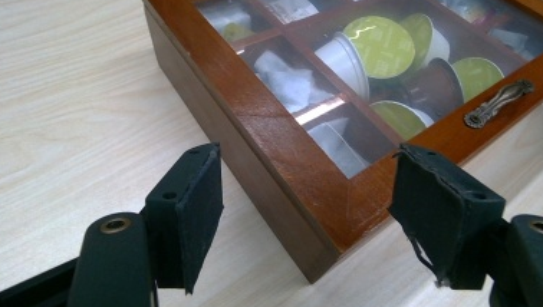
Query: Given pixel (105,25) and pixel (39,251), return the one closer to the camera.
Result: Going with pixel (39,251).
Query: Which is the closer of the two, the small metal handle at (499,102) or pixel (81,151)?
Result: Should be the small metal handle at (499,102).
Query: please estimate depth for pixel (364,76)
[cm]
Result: The camera is 18.4 centimeters from pixel (364,76).
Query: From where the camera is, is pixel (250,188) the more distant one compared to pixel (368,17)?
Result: no
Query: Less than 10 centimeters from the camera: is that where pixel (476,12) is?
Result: no
